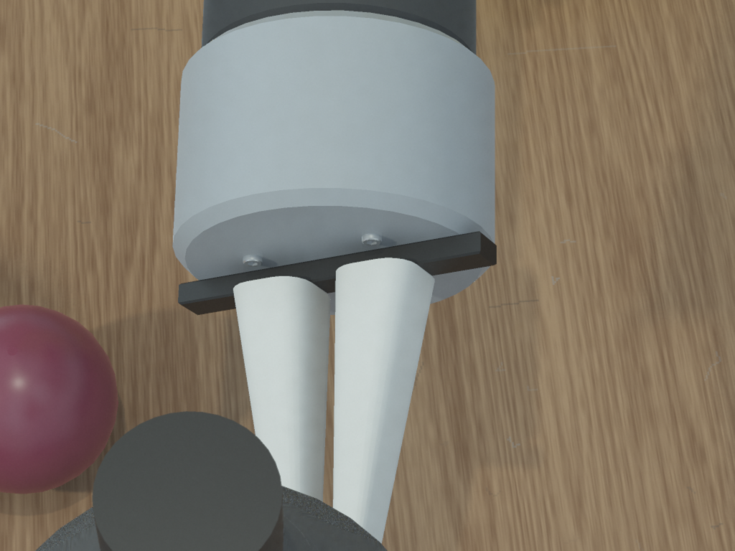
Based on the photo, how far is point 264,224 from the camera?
0.572 metres

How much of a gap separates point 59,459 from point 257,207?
15.1 cm

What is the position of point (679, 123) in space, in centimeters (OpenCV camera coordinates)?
(10.6, -5.2, 79.4)

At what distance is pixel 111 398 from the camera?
0.692 meters

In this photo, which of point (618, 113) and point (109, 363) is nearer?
point (109, 363)

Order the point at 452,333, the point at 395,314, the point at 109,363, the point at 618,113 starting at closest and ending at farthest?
the point at 395,314, the point at 109,363, the point at 452,333, the point at 618,113

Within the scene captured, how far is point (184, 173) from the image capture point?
58.6 cm

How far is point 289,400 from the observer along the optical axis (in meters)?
0.577

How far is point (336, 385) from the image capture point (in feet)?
1.876

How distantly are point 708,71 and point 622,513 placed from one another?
0.175 metres

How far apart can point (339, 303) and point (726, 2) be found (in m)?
0.297

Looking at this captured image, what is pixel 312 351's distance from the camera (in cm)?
58.6

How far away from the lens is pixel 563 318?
29.58 inches

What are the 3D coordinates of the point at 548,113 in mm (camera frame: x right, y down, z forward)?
(62, -55, 795)

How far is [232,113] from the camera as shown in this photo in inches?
22.61

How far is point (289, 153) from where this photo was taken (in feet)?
1.845

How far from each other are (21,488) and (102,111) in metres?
0.159

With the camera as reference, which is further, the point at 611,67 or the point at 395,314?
the point at 611,67

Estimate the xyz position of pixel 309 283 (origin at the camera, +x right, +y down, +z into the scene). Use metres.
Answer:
(-0.015, 0.002, 0.590)

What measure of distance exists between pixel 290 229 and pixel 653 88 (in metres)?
0.262

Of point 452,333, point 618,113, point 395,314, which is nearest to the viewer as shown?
point 395,314

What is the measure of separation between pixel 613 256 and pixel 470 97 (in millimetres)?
190

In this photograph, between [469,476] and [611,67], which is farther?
[611,67]
